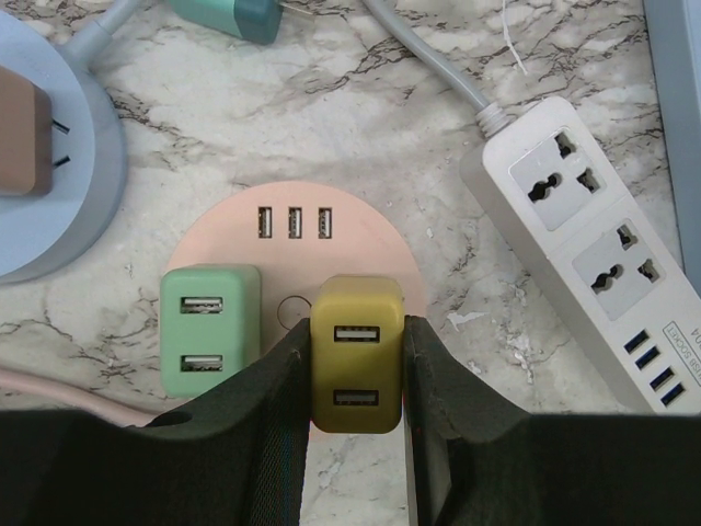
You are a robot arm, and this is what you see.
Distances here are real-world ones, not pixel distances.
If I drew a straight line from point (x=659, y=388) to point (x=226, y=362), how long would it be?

189 mm

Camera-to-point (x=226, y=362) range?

149 mm

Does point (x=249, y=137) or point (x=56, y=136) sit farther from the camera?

point (x=249, y=137)

